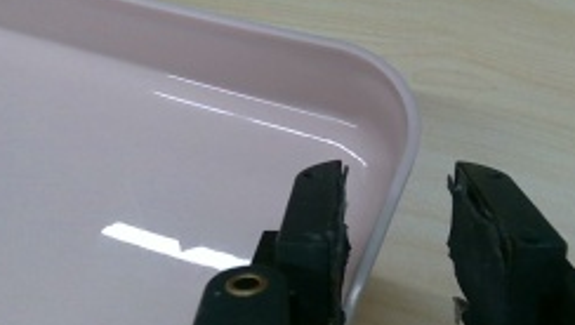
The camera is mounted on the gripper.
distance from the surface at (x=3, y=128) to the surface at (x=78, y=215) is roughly 55 millimeters
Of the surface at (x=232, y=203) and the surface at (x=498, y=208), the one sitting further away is the surface at (x=232, y=203).
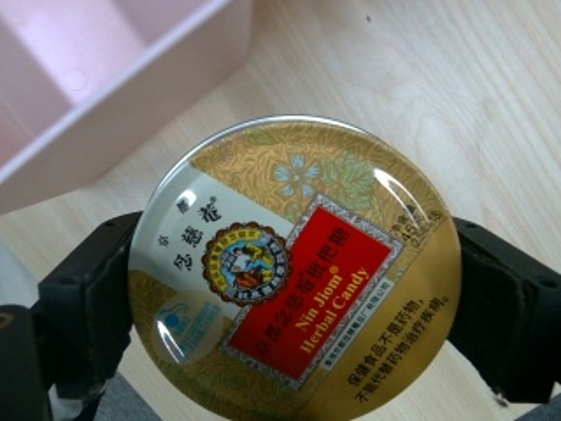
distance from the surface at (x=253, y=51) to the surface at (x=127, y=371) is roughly 226 millimeters
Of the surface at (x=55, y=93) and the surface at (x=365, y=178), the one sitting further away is the surface at (x=55, y=93).
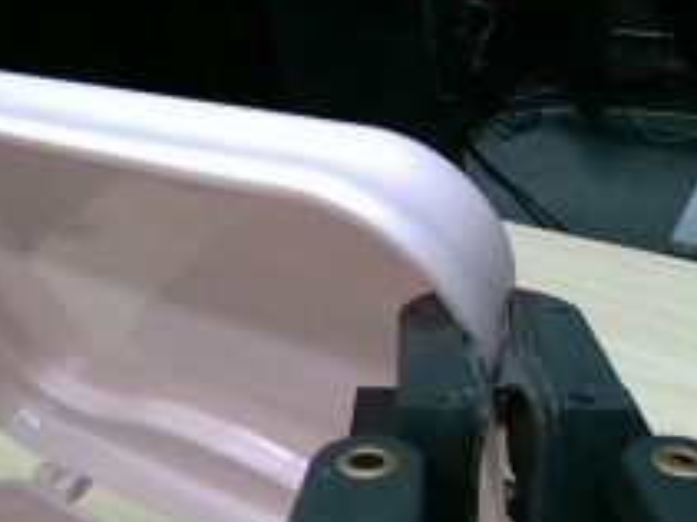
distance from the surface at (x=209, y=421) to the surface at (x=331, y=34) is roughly 1474 millimeters
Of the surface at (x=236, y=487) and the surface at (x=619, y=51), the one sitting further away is the surface at (x=619, y=51).
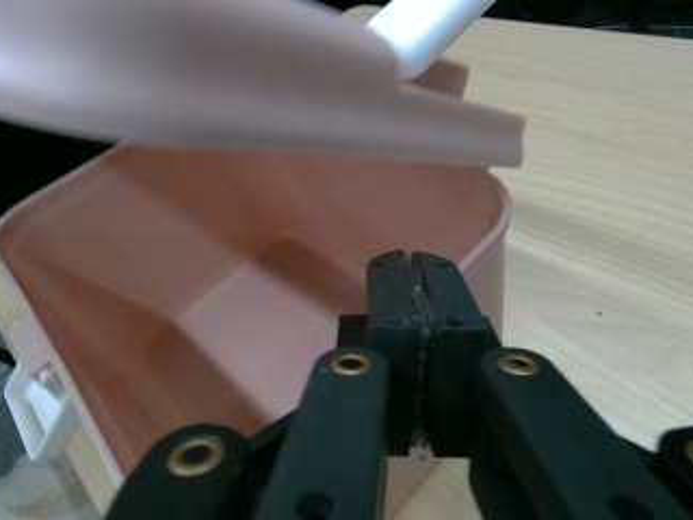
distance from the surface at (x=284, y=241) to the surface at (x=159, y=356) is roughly 121 millimeters
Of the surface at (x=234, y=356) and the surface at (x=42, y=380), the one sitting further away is the surface at (x=234, y=356).
